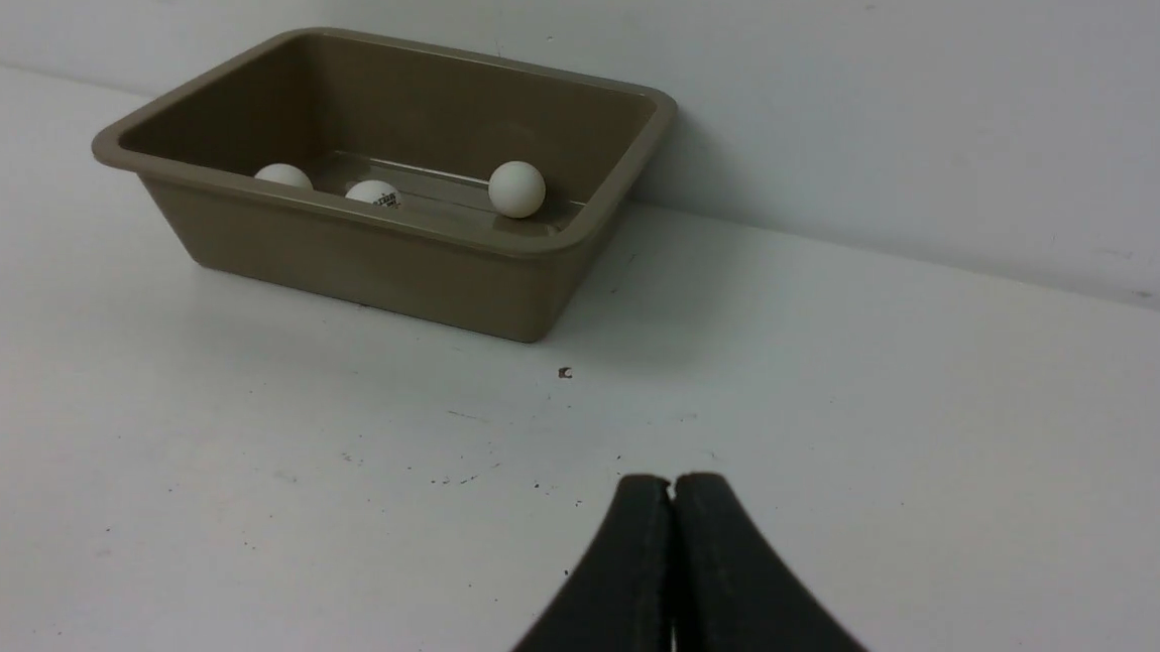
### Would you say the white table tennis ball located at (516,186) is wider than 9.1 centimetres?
no

